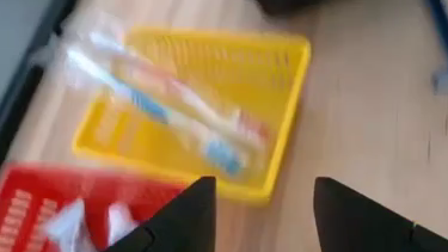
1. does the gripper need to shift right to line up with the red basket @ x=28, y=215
no
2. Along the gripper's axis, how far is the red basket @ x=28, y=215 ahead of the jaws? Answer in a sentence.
Along where the gripper points, the separation between its tips and the red basket @ x=28, y=215 is 15.8 cm.
